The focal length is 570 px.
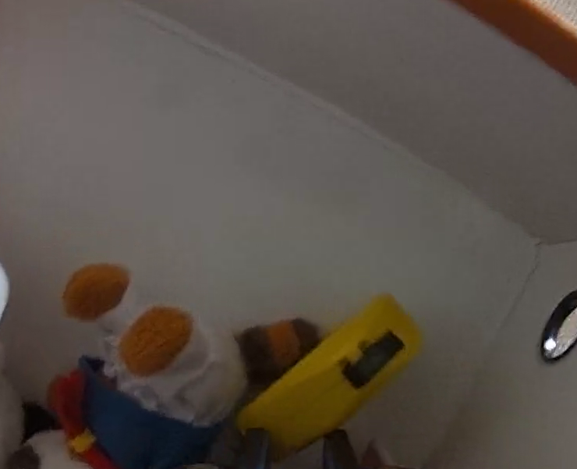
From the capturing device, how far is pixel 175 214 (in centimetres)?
18.6

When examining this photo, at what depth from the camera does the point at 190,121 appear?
0.626ft

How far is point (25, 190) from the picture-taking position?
19.1 centimetres

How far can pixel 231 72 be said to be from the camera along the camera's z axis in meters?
0.193

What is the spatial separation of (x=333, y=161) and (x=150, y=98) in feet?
0.221

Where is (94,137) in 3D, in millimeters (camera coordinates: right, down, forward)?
(-68, -35, 192)

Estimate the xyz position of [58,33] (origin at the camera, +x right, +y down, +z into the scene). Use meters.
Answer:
(-0.088, -0.079, 0.200)

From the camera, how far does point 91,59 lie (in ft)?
0.648

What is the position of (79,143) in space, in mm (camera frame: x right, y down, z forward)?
(-74, -33, 192)

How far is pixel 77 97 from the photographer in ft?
0.641

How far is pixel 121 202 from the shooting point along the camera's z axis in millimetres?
188

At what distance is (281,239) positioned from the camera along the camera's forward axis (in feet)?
0.598

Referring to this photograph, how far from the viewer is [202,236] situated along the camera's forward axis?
184mm
